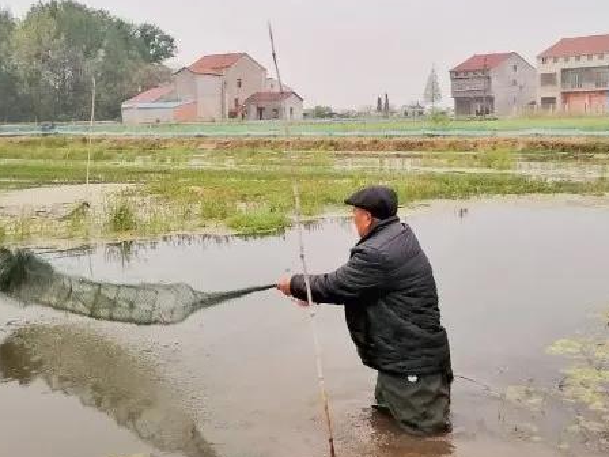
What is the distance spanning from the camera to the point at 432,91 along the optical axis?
75.6 metres

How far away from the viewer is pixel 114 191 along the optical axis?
16.9m

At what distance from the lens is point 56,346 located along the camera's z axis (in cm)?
625

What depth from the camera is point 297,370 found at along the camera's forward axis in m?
5.50

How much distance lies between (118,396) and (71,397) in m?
0.33

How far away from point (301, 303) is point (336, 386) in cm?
114

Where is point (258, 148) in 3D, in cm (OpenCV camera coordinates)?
(-210, -367, 3309)

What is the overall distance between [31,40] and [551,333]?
6095cm

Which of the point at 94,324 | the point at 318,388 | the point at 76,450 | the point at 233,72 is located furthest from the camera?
the point at 233,72

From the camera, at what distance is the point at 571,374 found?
5.02 m

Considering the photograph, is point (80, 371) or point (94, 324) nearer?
point (80, 371)

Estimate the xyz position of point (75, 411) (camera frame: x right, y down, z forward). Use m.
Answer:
(-1.53, 1.22, 4.87)

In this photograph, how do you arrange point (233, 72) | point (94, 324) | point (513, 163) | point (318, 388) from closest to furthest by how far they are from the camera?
point (318, 388)
point (94, 324)
point (513, 163)
point (233, 72)

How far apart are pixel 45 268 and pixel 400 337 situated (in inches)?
142

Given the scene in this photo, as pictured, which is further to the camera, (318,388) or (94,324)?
(94,324)

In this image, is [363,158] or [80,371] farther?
[363,158]

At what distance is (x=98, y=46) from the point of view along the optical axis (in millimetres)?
66885

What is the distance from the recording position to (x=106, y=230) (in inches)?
449

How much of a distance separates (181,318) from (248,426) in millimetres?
1184

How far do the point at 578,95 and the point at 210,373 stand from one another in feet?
173

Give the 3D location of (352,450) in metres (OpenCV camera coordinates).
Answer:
(0.28, 1.26, 4.09)

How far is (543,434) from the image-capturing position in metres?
4.16

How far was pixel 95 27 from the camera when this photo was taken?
221 feet
